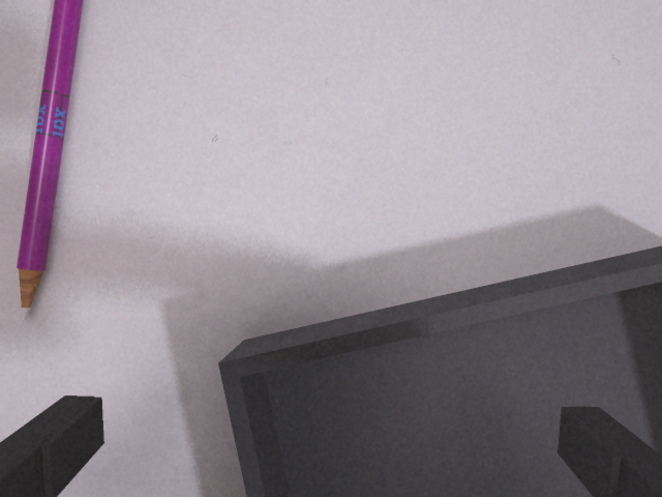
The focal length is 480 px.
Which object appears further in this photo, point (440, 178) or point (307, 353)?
point (440, 178)

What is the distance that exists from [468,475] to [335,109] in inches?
4.99

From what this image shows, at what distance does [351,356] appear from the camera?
15.6 centimetres

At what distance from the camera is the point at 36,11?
163 mm

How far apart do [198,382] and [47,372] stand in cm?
5.0

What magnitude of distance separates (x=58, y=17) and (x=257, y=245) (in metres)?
0.096

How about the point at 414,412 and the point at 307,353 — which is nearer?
the point at 307,353

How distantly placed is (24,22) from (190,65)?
5.8 centimetres

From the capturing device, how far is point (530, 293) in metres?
0.123

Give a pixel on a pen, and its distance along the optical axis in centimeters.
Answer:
(48,147), 15.4 centimeters

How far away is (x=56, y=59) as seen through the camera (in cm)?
15.4

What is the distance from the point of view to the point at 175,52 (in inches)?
6.39

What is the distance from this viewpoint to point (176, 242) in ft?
0.526

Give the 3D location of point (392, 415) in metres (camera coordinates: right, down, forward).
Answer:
(0.020, 0.054, 0.156)

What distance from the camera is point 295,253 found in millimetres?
160

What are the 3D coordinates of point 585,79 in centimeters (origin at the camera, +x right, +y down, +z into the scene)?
(8.5, -5.7, 16.2)

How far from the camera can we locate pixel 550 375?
0.513 ft
